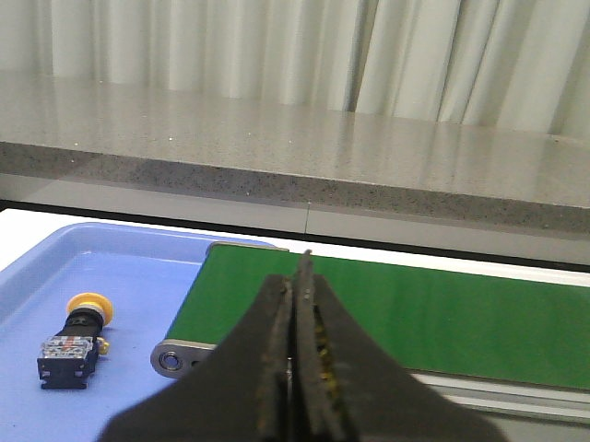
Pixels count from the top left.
Prompt: Could you estimate how far the point at [162, 368] is from the camera? Roughly is fine.
Response: From where the picture was taken, the point at [162, 368] is about 305mm away.

Prompt: Is the point at [434, 34] further away from the camera than the point at [16, 165]? Reply YES or NO.
Response: YES

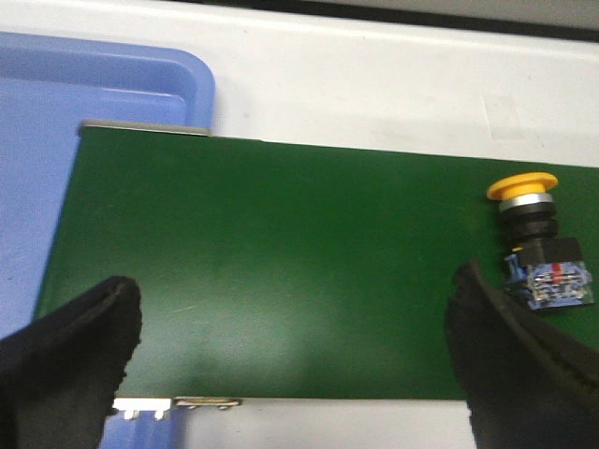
Prompt: Could you estimate how far the point at [457, 422] is from the camera? Roughly is fine.
Response: From where the picture was taken, the point at [457, 422] is about 309mm away.

Prompt: Is the point at [139, 59] further away from the camera than the point at [115, 335]? Reply YES or NO.
Response: YES

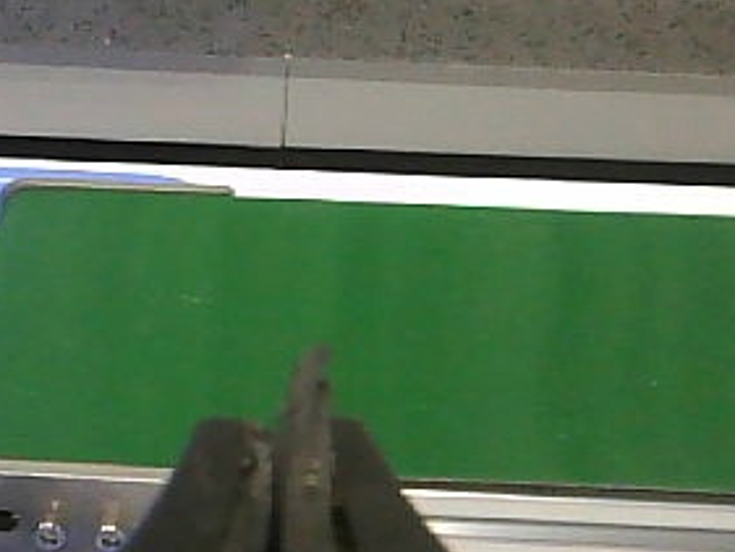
Prompt: Could you estimate how far the point at [207, 9] is from the camera? Roughly is fine.
Response: From where the picture was taken, the point at [207, 9] is about 575mm away.

Prompt: Is the point at [704, 446] further away from the camera than the point at [720, 100]? Reply YES or NO.
Response: NO

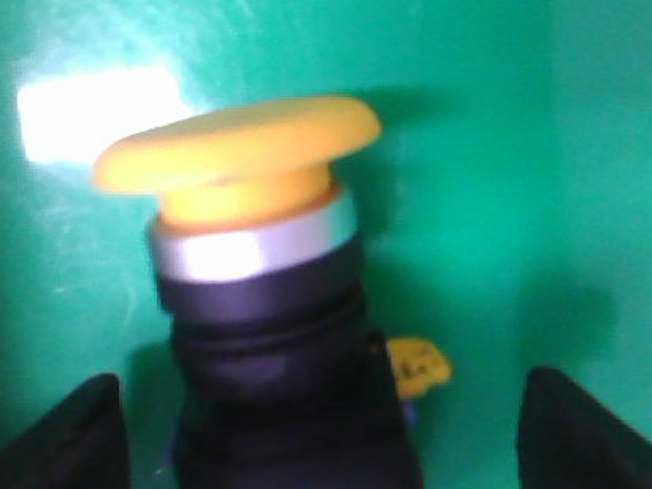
Prompt: Could you estimate how far the point at [65, 387] is from the camera? Roughly is fine.
Response: From where the picture was taken, the point at [65, 387] is about 128mm away.

